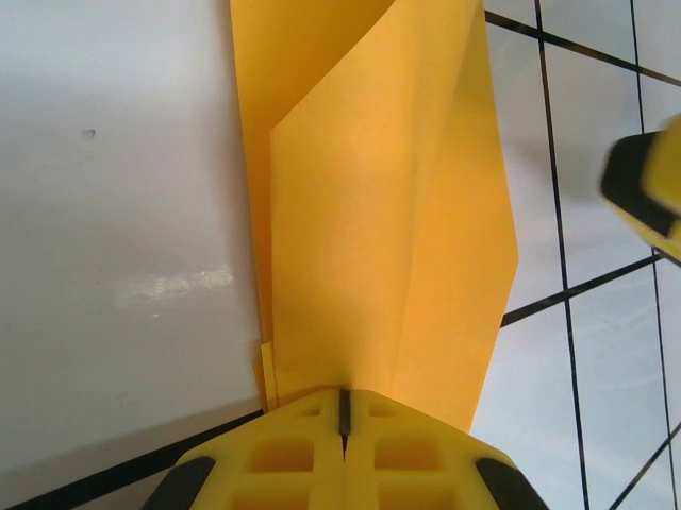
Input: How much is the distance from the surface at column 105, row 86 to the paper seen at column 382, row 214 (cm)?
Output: 5.4 cm
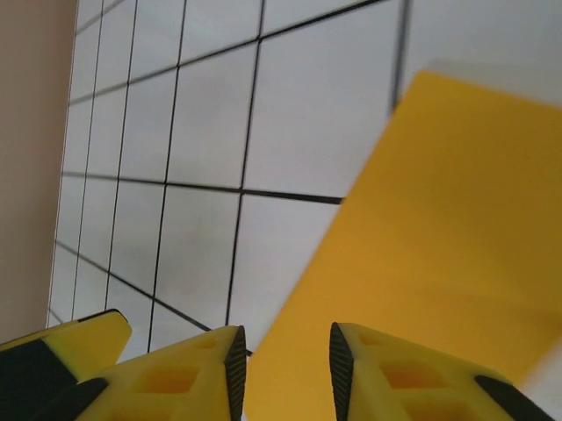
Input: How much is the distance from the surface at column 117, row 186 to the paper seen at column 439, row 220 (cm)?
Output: 32.9 cm
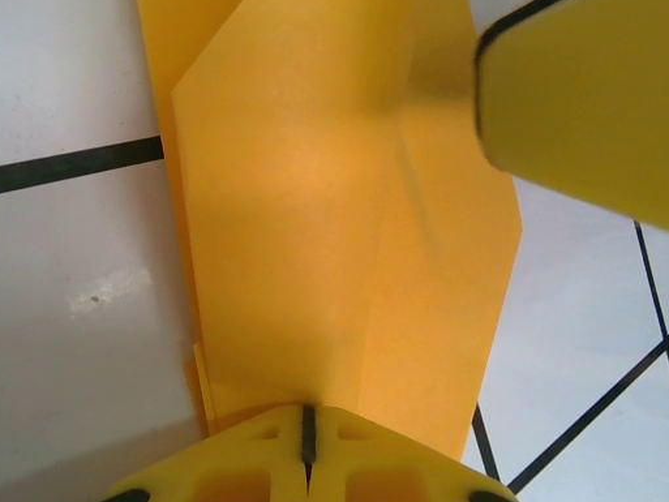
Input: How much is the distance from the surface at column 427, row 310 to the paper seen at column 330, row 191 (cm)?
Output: 4.3 cm
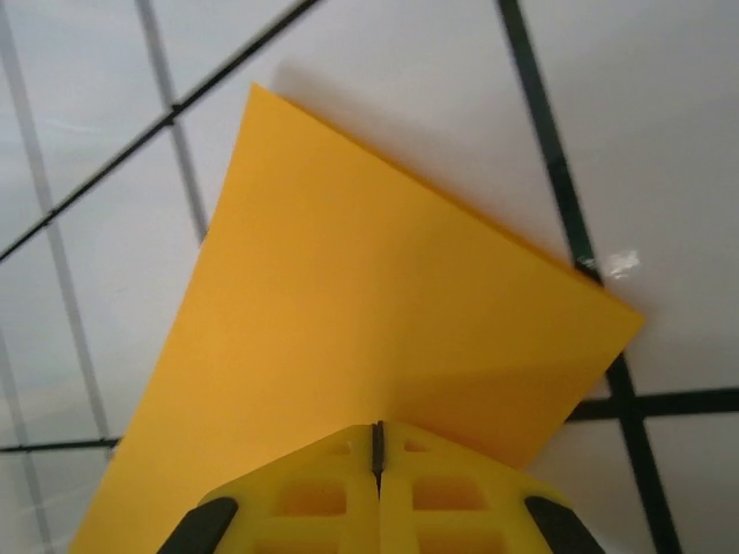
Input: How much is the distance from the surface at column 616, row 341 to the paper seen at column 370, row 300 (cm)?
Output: 4.7 cm
